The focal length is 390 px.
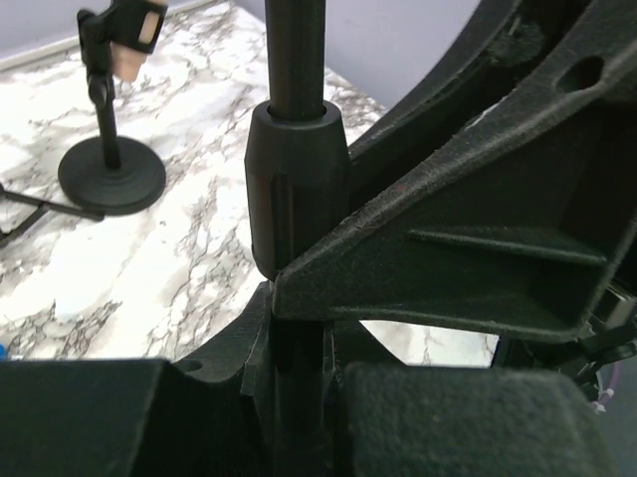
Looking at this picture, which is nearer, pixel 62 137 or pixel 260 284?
pixel 260 284

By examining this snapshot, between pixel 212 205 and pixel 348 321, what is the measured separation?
412 millimetres

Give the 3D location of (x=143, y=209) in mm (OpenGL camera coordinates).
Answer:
(-206, 39, -448)

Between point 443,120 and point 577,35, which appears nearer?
point 577,35

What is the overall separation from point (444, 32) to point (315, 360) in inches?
25.90

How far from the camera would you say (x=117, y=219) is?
0.43 metres

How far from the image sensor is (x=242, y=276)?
1.456ft

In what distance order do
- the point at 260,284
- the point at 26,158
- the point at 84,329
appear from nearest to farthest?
the point at 260,284, the point at 84,329, the point at 26,158

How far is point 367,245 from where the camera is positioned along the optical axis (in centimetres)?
8.9

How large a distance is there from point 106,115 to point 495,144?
1.316 ft

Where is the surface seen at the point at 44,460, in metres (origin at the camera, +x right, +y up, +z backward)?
(-0.021, -0.016, -0.029)

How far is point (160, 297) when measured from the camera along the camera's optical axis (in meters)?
0.40

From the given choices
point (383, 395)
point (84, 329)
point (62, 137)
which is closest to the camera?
point (383, 395)

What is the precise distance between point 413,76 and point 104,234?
1.838 ft

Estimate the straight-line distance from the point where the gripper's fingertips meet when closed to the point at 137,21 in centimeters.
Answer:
31.4

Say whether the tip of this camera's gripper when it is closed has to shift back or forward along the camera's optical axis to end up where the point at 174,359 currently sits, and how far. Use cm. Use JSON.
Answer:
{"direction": "forward", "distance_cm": 22.4}

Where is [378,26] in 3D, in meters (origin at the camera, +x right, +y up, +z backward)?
(0.098, 0.376, -0.670)

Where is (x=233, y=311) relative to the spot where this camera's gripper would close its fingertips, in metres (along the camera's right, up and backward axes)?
(-0.088, -0.054, -0.269)

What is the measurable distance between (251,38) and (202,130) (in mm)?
271

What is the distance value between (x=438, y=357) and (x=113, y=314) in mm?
362

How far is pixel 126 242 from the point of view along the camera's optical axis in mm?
421

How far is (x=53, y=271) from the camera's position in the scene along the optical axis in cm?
38.0

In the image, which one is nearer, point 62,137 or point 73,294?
point 73,294

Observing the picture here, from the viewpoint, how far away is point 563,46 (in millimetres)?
80

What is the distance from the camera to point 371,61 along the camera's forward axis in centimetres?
71.5

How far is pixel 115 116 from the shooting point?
50.9cm

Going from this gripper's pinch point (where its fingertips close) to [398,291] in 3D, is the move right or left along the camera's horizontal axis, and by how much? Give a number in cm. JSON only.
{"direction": "right", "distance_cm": 2.5}
